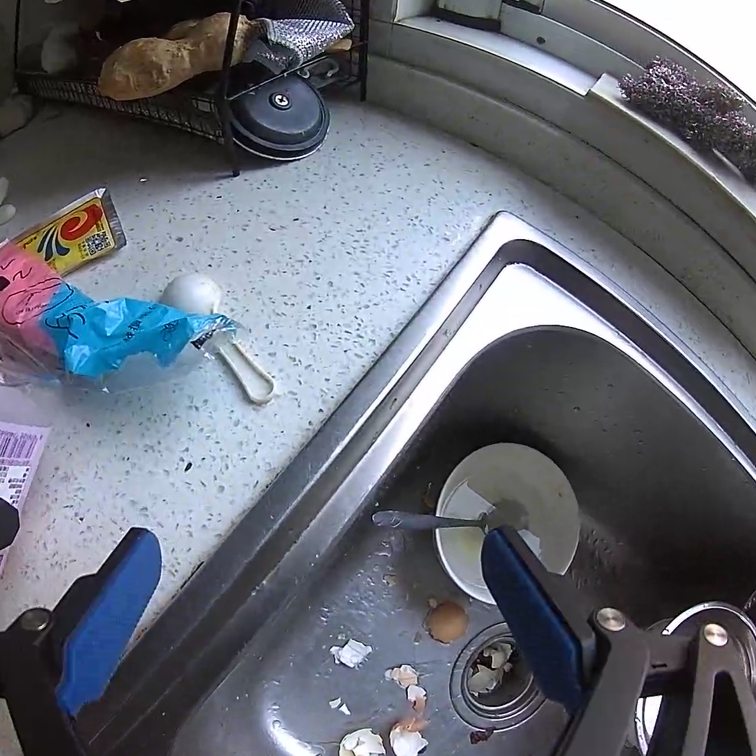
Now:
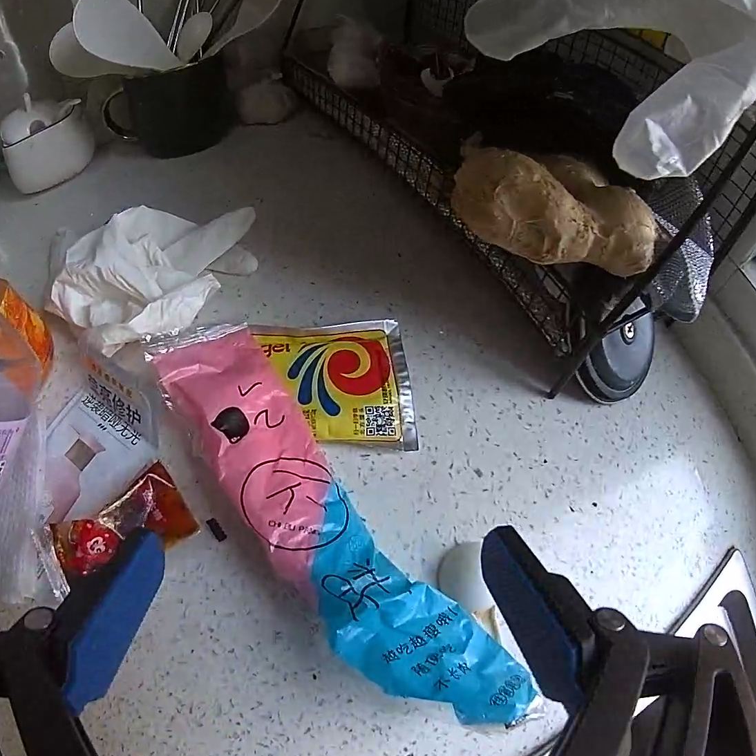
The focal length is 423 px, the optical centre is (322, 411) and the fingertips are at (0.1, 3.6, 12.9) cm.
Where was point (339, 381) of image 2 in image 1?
[67, 235]
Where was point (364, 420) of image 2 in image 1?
[86, 247]
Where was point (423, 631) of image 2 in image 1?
[130, 327]
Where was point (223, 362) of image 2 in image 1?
out of view
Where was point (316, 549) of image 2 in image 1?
[45, 311]
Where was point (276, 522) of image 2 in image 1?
[20, 311]
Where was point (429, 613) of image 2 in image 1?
[134, 316]
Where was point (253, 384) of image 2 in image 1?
[10, 261]
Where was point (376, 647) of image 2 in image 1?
[103, 359]
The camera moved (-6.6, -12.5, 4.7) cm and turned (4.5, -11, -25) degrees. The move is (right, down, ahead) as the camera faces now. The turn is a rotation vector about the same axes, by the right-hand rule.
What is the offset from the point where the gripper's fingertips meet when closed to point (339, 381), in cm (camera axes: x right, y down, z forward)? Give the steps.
In image 1: (67, 235)
Lens distortion: too large to triangulate
Estimated depth ~ 19.7 cm
Right of the camera = (x - centre x) * depth / focal length = (339 - 322) * 19.7 / 423 = 0.8 cm
Down from the camera = (y - centre y) * depth / focal length = (381 - 411) * 19.7 / 423 = -1.4 cm
From the fingertips = (right, down, depth) - fingertips = (0.8, -1.4, 19.7) - (0.1, 3.6, 12.9) = (0.7, -5.0, 6.8) cm
Is that point where the fingertips would close? no
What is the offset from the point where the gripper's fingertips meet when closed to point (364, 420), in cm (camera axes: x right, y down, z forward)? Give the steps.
In image 1: (86, 247)
Lens distortion: too large to triangulate
Estimated depth ~ 19.0 cm
Right of the camera = (x - centre x) * depth / focal length = (364 - 322) * 19.0 / 423 = 1.9 cm
Down from the camera = (y - centre y) * depth / focal length = (420 - 411) * 19.0 / 423 = 0.4 cm
From the fingertips = (right, down, depth) - fingertips = (1.9, 0.4, 19.0) - (0.1, 3.6, 12.9) = (1.8, -3.2, 6.1) cm
Is that point where the fingertips would close? no
